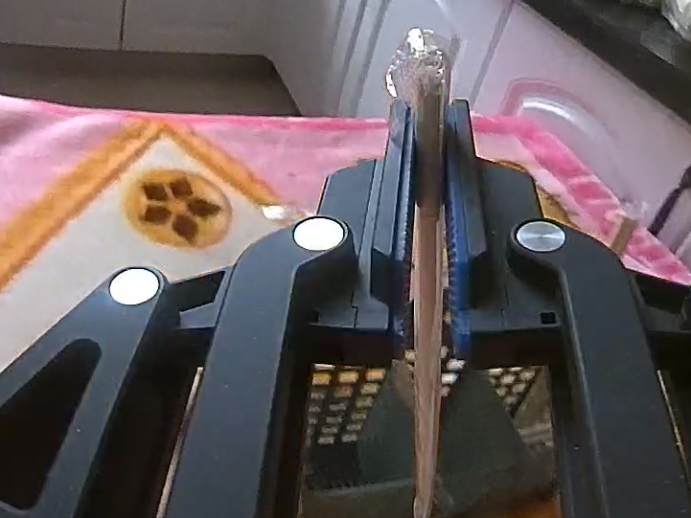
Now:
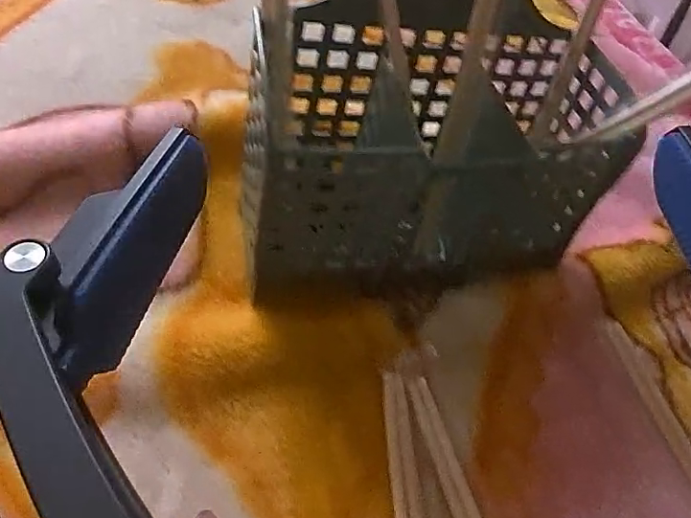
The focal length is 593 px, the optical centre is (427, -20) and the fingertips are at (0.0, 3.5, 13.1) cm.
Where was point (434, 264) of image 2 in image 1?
[440, 507]
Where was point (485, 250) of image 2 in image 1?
[485, 489]
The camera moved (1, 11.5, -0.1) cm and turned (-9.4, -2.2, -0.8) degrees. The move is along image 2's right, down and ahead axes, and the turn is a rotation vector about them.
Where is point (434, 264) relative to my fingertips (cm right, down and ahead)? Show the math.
Match in image 1: (440, 507)
Lens distortion: too large to triangulate
Depth by eye: about 27.5 cm
Right of the camera: about 0.4 cm
Down from the camera: about 14.4 cm
Offset = (right, down, depth) - fingertips = (0.4, 14.4, 27.5) - (0.0, 3.5, 13.1) = (0.4, 10.9, 14.4) cm
Between the fingers? no
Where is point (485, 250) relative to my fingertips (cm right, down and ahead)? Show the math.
Match in image 1: (485, 489)
Lens distortion: too large to triangulate
Depth by eye: about 28.0 cm
Right of the camera: about 3.0 cm
Down from the camera: about 13.8 cm
Offset = (right, down, depth) - fingertips = (3.0, 13.8, 28.0) - (0.0, 3.5, 13.1) = (3.0, 10.3, 14.9) cm
Between the fingers? no
